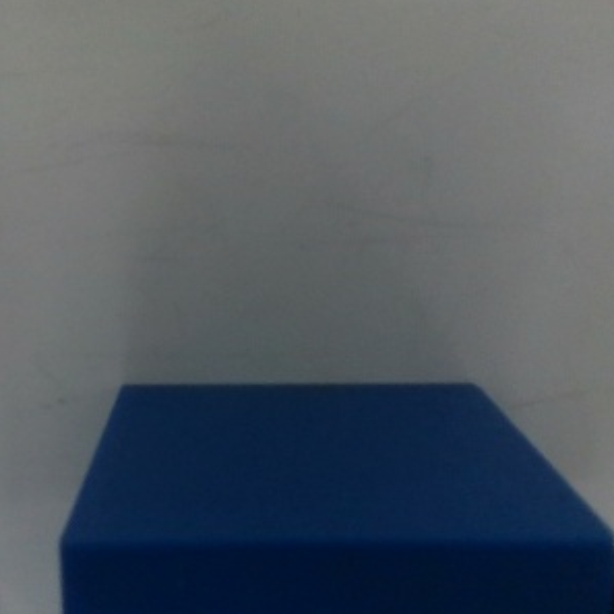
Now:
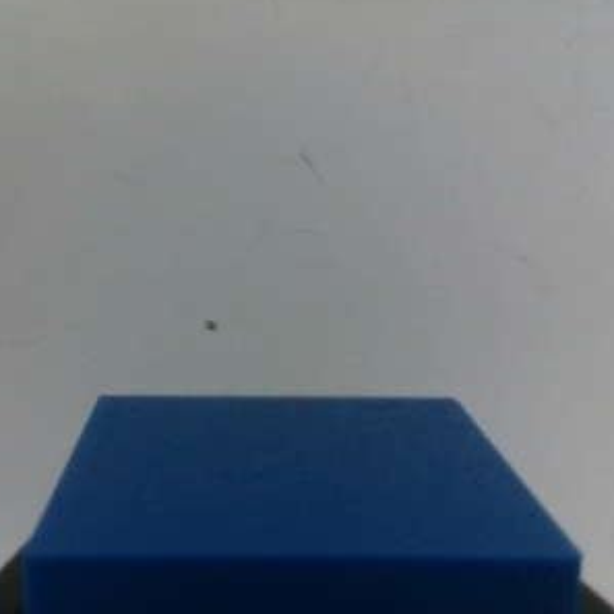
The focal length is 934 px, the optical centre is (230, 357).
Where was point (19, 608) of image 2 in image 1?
on the gripper
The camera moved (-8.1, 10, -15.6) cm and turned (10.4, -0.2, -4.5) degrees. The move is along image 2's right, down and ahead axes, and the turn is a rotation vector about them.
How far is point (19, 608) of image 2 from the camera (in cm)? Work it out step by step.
In image 1: it moves with the camera, so can't triangulate
Estimated depth ≈ 9.7 cm
